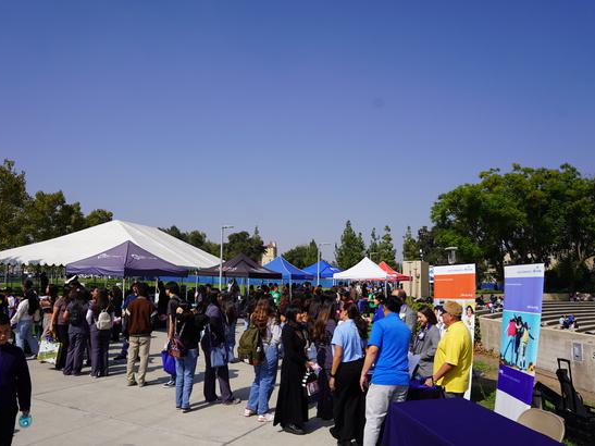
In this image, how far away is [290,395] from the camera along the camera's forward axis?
6445 mm

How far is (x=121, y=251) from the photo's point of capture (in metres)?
16.0

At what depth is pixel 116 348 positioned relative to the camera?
42.4 feet

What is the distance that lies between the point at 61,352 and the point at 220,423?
16.5 ft

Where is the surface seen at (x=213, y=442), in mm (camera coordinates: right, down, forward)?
(-1070, 2798, 5921)

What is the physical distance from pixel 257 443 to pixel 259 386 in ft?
3.68

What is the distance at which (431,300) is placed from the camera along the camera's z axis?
1803cm

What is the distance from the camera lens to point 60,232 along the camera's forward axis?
42460mm

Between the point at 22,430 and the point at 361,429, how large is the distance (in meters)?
4.48

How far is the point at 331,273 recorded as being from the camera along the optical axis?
30.0m

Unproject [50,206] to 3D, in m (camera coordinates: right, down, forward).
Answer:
(-22.35, -1.52, 41.57)

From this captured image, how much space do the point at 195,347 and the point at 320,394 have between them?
2.08m

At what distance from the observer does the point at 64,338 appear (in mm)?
9870

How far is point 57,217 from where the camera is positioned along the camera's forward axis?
138 ft

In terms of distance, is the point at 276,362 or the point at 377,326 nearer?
the point at 377,326

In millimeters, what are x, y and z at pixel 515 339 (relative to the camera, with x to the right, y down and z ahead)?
(2872, 1546, 6244)

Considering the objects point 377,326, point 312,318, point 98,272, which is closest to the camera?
point 377,326

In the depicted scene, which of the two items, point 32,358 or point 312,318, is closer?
point 312,318

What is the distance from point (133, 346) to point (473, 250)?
1474 inches

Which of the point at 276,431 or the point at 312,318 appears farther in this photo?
the point at 312,318

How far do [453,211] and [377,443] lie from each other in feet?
134

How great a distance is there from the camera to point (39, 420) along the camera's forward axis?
650 centimetres

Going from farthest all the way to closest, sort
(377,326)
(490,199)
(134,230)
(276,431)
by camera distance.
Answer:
(490,199)
(134,230)
(276,431)
(377,326)
